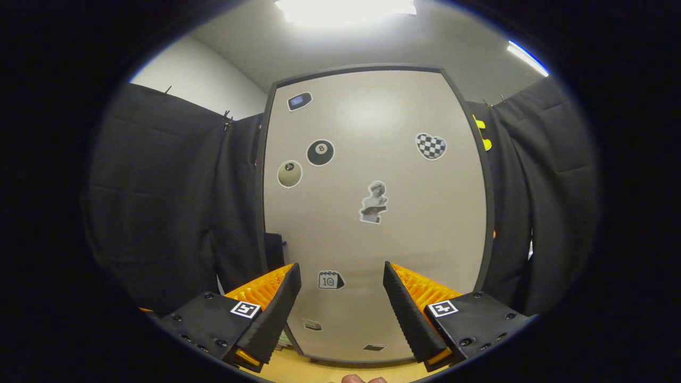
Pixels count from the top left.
point <220, 142> z-depth: 105.4 centimeters.
point <264, 308> z-depth: 6.9 centimeters.
point <343, 311> z-depth: 23.3 centimeters.
point <438, 266> z-depth: 20.8 centimeters.
